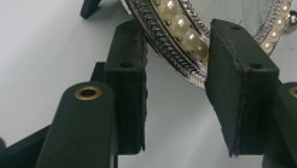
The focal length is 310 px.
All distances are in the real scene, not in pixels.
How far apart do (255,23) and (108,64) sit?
85mm

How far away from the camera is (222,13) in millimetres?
121

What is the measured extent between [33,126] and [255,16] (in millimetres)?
120

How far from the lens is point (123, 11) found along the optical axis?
19.3cm

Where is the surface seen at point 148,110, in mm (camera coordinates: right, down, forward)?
(0, 13, 157)

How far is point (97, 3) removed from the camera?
187mm

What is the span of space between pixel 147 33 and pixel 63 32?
0.108m

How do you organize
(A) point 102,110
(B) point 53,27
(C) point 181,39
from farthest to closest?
(B) point 53,27, (C) point 181,39, (A) point 102,110

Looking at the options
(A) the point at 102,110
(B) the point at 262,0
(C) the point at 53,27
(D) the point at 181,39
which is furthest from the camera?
(C) the point at 53,27

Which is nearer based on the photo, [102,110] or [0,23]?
[102,110]

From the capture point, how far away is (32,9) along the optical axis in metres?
0.201

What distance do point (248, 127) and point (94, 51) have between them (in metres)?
0.114

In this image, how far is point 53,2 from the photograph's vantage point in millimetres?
202

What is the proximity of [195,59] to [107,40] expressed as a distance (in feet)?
0.296

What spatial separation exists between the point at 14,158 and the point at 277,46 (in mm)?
147

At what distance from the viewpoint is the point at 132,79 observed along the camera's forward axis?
81 millimetres

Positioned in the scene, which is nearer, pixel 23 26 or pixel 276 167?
pixel 276 167

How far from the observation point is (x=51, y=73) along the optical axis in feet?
0.569

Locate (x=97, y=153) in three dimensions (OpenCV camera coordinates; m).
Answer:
(-0.010, 0.013, 0.059)

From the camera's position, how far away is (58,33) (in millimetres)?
188

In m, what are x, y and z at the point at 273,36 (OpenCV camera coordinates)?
(0.061, -0.023, 0.147)

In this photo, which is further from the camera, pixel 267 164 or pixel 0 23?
pixel 0 23

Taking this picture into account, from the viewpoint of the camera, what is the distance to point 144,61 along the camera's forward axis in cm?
8.9
